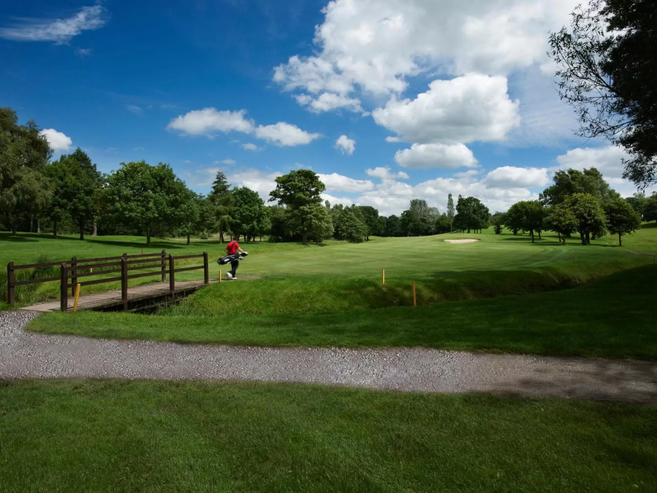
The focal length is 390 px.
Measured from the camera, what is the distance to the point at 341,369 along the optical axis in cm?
717

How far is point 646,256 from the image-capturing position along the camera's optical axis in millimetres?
36883

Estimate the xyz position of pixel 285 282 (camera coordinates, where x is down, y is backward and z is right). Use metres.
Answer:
(1.77, -18.98, -2.08)

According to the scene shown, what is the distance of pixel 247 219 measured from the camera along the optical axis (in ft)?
201

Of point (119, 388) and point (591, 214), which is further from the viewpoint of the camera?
point (591, 214)

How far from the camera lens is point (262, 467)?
3829mm

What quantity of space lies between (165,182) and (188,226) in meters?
7.99

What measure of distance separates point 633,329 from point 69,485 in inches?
429

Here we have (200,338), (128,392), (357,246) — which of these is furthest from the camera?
(357,246)

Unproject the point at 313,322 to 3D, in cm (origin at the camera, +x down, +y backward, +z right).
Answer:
(216, -1104, -42)

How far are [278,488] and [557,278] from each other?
25.6 metres

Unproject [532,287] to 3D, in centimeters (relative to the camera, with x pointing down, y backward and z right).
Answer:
(231, -2201, 1161)

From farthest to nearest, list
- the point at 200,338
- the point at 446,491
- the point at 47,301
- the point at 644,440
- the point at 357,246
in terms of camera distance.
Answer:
1. the point at 357,246
2. the point at 47,301
3. the point at 200,338
4. the point at 644,440
5. the point at 446,491

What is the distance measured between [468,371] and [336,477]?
4.10 m

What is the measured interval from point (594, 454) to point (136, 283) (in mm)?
20039

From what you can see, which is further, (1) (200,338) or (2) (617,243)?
(2) (617,243)

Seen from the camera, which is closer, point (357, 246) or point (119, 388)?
point (119, 388)

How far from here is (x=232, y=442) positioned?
4.32 metres

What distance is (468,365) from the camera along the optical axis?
7225 mm

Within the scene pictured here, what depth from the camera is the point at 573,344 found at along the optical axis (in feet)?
26.6

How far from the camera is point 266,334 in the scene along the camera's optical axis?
9.44 metres

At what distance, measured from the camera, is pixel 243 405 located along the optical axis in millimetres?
5372

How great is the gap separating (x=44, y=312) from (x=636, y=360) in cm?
1468
